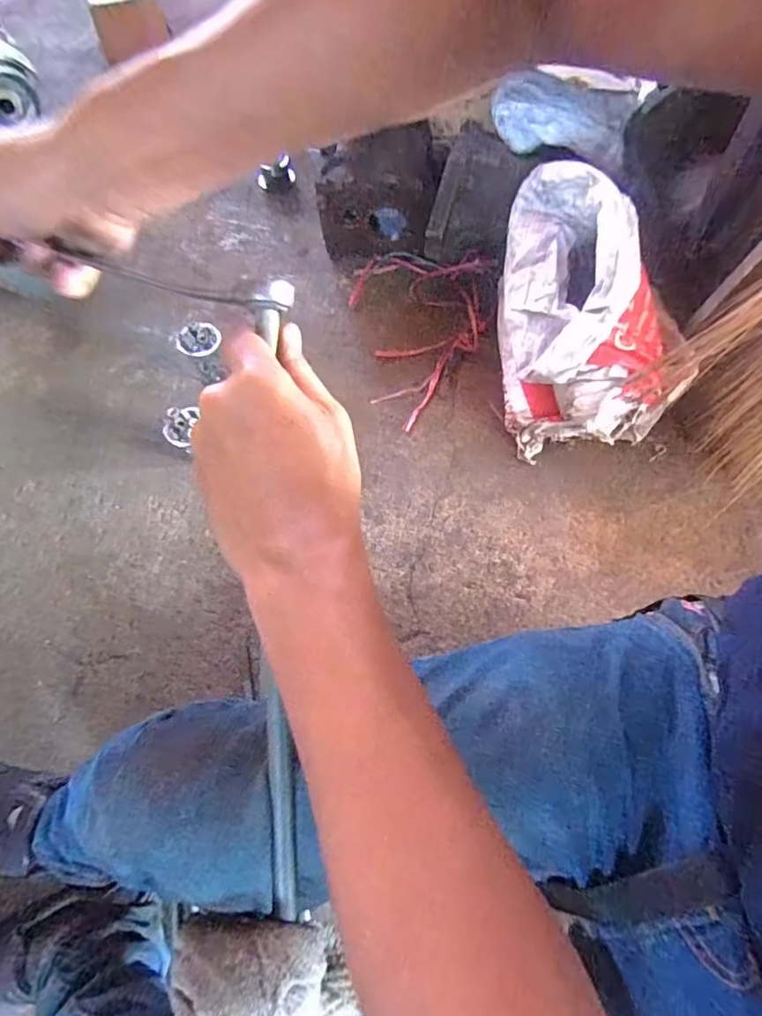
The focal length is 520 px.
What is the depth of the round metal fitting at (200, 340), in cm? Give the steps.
Endpoints: (174, 339), (221, 339)
True size ≈ 8.3 cm
Size in pixels = 221 − 174 = 47 px
Distance = focal length × true size / size in pixels = 520 × 8.3 / 47 = 91.8 cm
